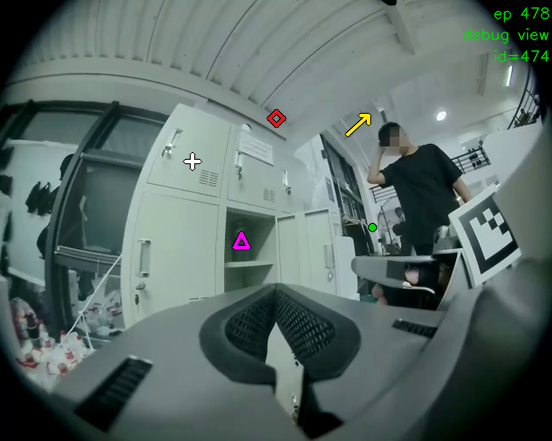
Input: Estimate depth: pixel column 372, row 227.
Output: About 475 cm.
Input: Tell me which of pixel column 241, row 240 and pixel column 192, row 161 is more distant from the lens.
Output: Pixel column 241, row 240.
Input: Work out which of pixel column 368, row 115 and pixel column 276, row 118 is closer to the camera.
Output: Pixel column 276, row 118.
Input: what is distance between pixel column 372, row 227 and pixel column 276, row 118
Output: About 538 cm.
